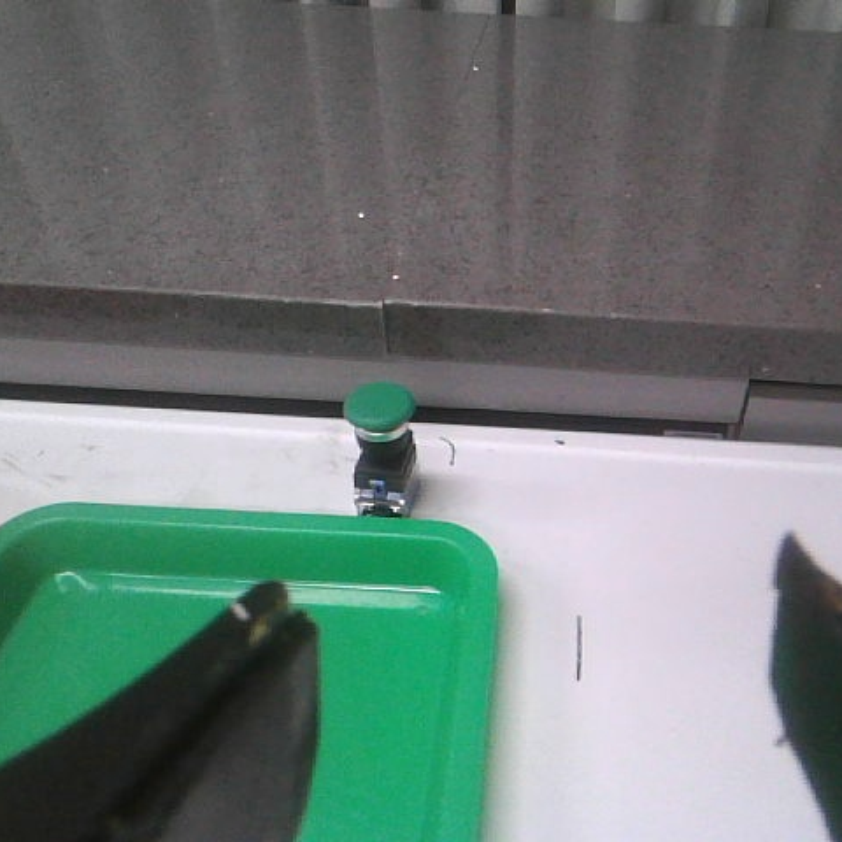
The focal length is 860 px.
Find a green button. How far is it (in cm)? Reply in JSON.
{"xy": [376, 407], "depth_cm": 46.3}
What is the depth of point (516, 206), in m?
0.62
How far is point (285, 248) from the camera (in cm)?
55.6
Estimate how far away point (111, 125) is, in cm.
70.2
